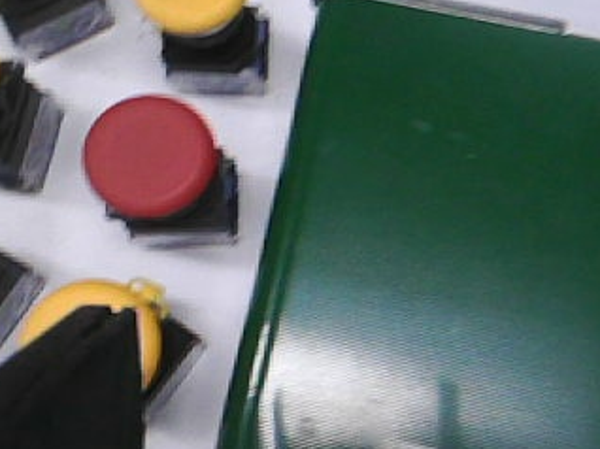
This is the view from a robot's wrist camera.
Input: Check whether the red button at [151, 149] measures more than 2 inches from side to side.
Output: nope
